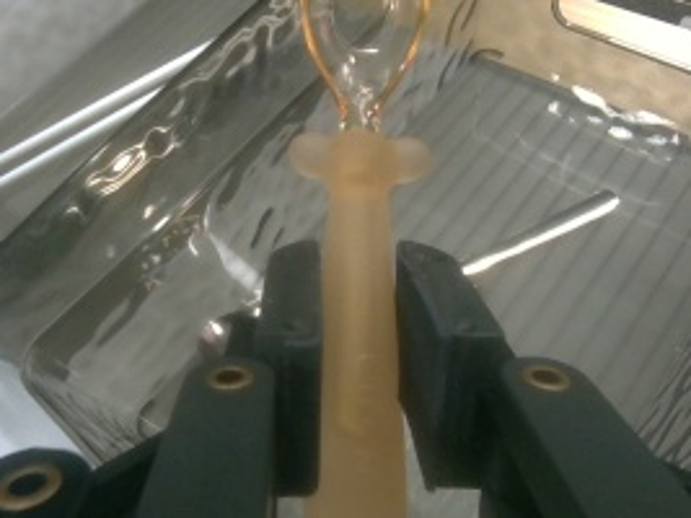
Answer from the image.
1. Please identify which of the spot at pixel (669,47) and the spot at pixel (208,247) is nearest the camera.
The spot at pixel (208,247)
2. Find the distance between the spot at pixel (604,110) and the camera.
About 277 mm
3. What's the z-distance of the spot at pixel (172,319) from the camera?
About 203 mm
